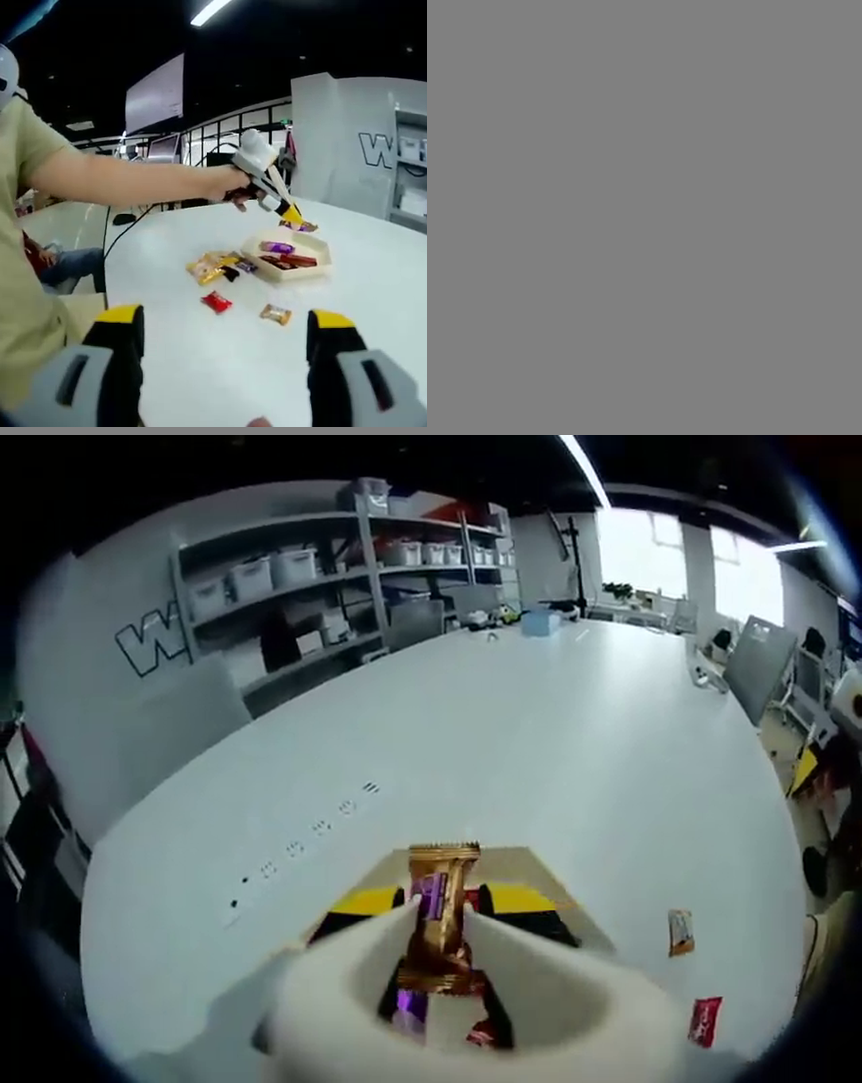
Between the gold-wrapped candy located at (439, 869) and the cream tray located at (382, 874), the more distant from the lens is the cream tray.
In the comparison between the point at (495, 930) and the point at (356, 657), the closer to the camera is the point at (495, 930).
Relative to the camera, the point at (312, 602) sits at a depth of 80 inches.
Relative to the camera, the point at (297, 627) sits at a depth of 77 inches.
The estimated depth of the point at (613, 900) from the camera is 7 inches.
The depth of the point at (521, 908) is 3 inches.
In camera coordinates, the point at (419, 537) has a depth of 97 inches.
A straight line from the cream tray located at (382, 874) to the point at (419, 537) would be 136 inches long.
